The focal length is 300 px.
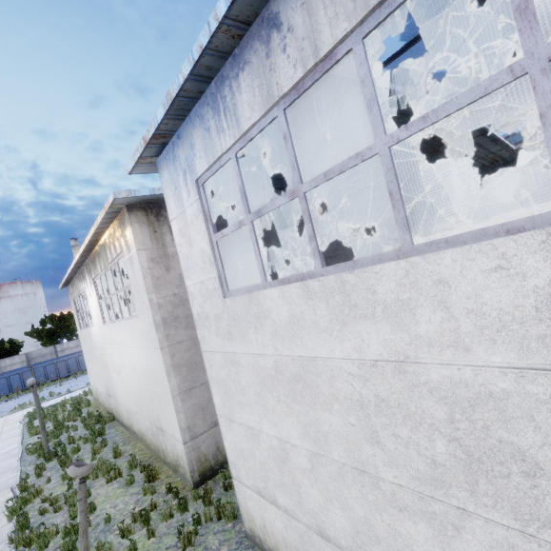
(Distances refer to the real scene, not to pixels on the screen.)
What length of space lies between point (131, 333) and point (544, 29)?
42.8ft

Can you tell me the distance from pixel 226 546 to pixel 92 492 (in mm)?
5823

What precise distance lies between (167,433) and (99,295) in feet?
24.8

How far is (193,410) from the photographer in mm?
8603

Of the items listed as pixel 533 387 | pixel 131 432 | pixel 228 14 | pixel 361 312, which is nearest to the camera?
pixel 533 387

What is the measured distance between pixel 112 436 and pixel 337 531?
43.1ft

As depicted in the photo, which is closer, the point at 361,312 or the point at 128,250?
the point at 361,312

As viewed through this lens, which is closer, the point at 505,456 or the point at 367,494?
the point at 505,456

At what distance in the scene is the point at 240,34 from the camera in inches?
146

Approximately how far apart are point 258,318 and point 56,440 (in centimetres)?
1652

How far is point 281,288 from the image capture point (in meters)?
4.05

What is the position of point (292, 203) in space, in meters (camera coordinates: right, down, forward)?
(0.48, -2.00, 8.41)

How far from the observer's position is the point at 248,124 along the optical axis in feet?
13.0

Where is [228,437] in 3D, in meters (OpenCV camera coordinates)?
(-0.92, 3.21, 6.05)

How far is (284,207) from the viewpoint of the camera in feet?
26.8

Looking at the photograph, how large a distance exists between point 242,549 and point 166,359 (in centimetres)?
456

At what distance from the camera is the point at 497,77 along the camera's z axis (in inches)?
80.3

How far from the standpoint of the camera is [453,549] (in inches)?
111

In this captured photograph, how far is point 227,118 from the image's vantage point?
4.29 m

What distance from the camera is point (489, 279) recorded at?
2.22 metres

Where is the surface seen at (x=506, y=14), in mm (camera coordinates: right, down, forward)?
(3922, -4418, 5087)

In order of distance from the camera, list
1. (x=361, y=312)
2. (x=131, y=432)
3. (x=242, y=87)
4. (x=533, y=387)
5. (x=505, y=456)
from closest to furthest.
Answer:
(x=533, y=387) → (x=505, y=456) → (x=361, y=312) → (x=242, y=87) → (x=131, y=432)

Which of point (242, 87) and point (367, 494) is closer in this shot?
point (367, 494)
